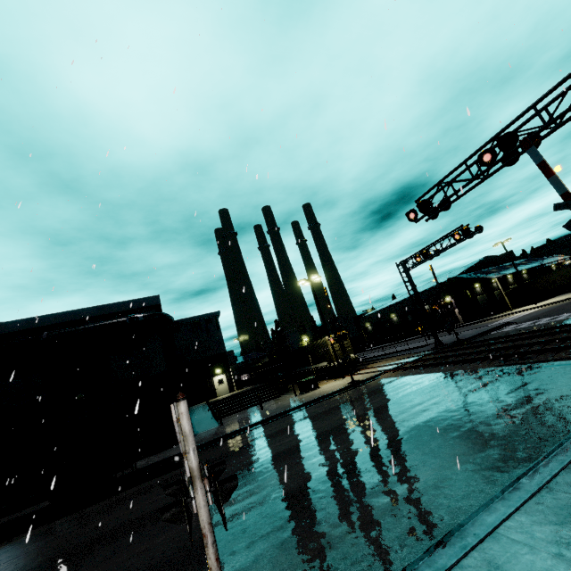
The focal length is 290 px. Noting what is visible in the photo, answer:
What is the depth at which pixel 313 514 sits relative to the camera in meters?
6.09

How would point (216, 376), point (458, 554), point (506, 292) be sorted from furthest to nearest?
point (506, 292) > point (216, 376) > point (458, 554)

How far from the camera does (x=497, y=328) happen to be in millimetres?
28172

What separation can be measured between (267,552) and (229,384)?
31.8 m

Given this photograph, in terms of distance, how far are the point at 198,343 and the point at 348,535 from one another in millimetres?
49735

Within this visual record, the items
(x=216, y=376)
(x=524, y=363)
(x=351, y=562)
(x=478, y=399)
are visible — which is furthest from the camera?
(x=216, y=376)

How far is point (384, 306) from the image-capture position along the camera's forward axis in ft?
220

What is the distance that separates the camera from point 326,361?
97.9ft

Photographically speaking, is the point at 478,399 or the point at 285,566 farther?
the point at 478,399

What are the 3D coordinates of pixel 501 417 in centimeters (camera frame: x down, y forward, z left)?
(364, 784, -594)

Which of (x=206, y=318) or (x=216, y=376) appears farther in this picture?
(x=206, y=318)

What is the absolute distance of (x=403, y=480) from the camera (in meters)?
6.28

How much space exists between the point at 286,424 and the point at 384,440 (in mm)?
8074

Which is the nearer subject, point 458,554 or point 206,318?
point 458,554

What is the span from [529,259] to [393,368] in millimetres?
54888

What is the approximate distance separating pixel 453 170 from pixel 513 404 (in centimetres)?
990

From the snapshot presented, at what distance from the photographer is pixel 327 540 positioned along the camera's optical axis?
5.11m

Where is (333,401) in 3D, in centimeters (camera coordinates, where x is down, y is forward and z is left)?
(734, 1800, -301)

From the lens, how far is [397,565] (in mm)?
4098

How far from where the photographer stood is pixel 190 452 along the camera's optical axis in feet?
9.02

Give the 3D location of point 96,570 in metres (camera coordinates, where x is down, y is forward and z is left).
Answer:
(6.63, 6.64, 4.39)

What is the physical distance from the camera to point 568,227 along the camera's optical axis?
902 centimetres

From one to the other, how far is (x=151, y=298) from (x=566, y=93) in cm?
2420
